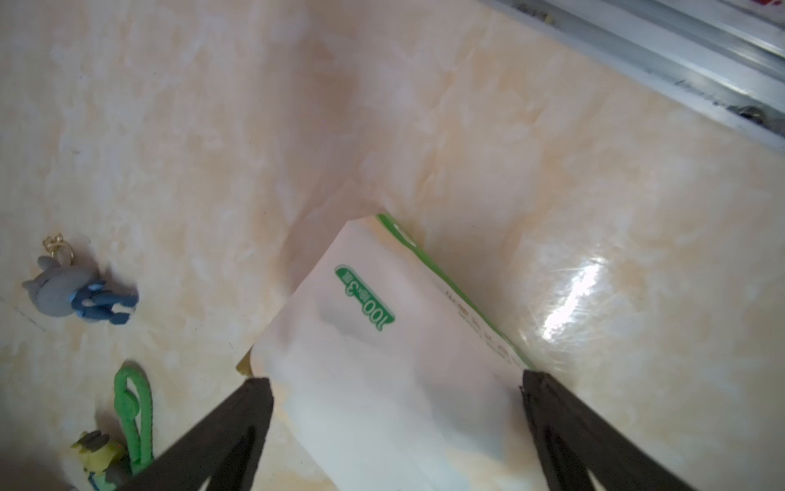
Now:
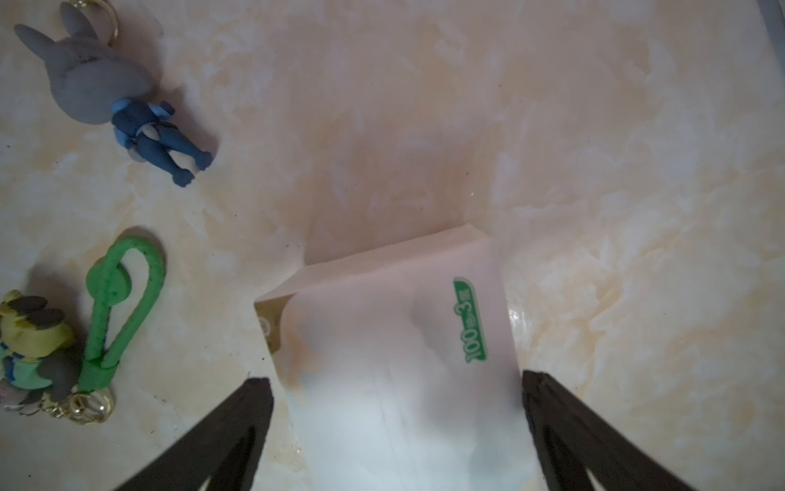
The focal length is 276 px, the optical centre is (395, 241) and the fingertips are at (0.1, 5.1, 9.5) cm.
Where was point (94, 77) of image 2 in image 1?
[52, 290]
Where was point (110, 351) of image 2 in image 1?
[141, 451]
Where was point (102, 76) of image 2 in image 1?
[55, 286]
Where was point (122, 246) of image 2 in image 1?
[121, 377]
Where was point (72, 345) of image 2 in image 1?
[124, 456]
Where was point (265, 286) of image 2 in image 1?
[198, 363]
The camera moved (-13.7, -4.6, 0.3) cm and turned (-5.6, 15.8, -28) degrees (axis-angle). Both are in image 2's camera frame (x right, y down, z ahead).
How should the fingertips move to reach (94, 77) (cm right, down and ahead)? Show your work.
In image 1: (52, 290)
Lens distortion: small
Without the rotation = (52, 290) rotated by (5.6, -15.8, 28) degrees = (-227, -13)
Disparity in x = -227 - 94 = -321 px
Pixels from centre = -227 - 395 = -622 px
Depth = (focal length × move right - pixels from centre × move ahead) / disparity = (276 × (-13.7) - (-622) × 0.3) / (-321) = (-3781.2 - (-186.6)) / (-321) = -3594.6 / (-321) = 11.2 cm
Right of the camera ≈ -12.3 cm
Down from the camera ≈ -6.2 cm
Offset = (right, down, depth) - fingertips = (-12.3, -6.2, 11.2) - (0.1, 5.1, 9.5) = (-12.4, -11.3, 1.7) cm
Between the fingers? no
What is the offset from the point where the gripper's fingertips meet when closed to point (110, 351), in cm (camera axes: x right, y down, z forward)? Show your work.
In image 1: (141, 451)
Lens distortion: small
Without the rotation = (141, 451) rotated by (5.6, -15.8, 28) degrees = (-136, 278)
Disparity in x = -136 - 110 = -246 px
Pixels from centre = -136 - 395 = -531 px
Depth = (focal length × move right - pixels from centre × move ahead) / disparity = (276 × (-13.7) - (-531) × 0.3) / (-246) = (-3781.2 - (-159.3)) / (-246) = -3621.9 / (-246) = 14.7 cm
Right of the camera ≈ -15.3 cm
Down from the camera ≈ 5.5 cm
Offset = (right, down, depth) - fingertips = (-15.3, 5.5, 14.7) - (0.1, 5.1, 9.5) = (-15.4, 0.4, 5.2) cm
Between the fingers? no
